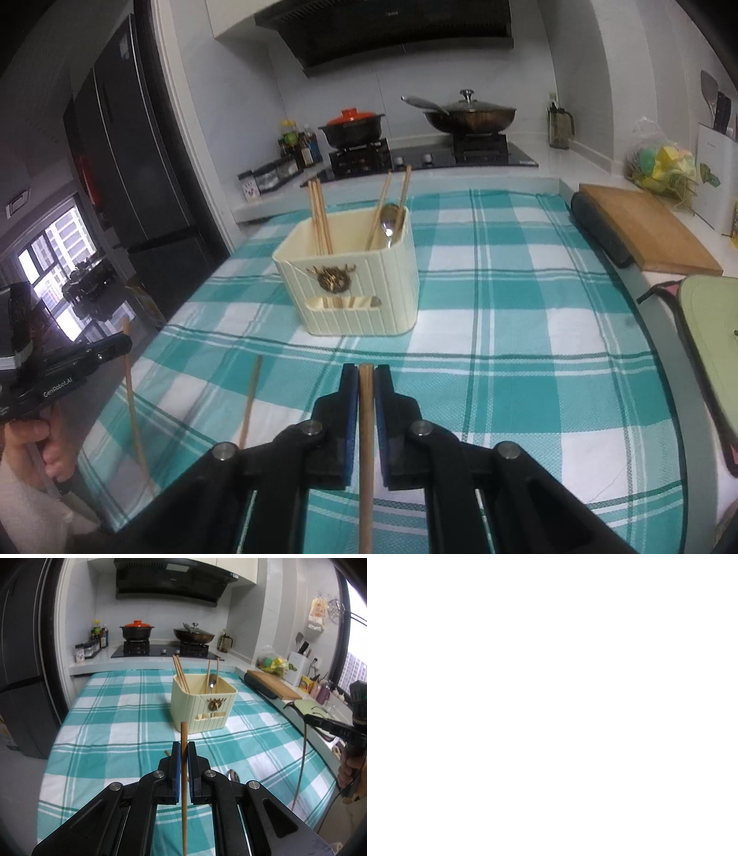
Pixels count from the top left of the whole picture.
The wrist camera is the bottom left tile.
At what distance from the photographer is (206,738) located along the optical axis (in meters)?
0.377

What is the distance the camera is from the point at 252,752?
34.7 cm

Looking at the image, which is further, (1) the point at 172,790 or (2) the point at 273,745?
(2) the point at 273,745

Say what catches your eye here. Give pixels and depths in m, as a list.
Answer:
- spoon (233,775): 0.259 m
- checked cloth (114,719): 0.390 m
- brown chopstick (183,735): 0.139 m

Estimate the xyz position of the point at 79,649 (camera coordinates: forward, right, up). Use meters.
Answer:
(0.583, -0.573, 0.336)

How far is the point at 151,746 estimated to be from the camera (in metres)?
0.331

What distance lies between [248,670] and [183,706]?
59.8cm

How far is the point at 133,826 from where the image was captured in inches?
1.50

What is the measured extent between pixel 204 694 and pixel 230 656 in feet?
3.136

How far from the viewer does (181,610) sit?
3.403 feet

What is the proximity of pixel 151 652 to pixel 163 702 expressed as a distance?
1.608 ft

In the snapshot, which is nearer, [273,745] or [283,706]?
[273,745]

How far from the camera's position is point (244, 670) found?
799mm

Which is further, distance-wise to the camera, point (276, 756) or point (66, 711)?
point (66, 711)

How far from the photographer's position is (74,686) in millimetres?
647

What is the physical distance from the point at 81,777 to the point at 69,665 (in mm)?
677

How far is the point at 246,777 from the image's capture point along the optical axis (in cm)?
28.3

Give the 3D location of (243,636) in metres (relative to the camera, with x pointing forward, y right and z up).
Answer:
(1.007, 0.518, 0.630)
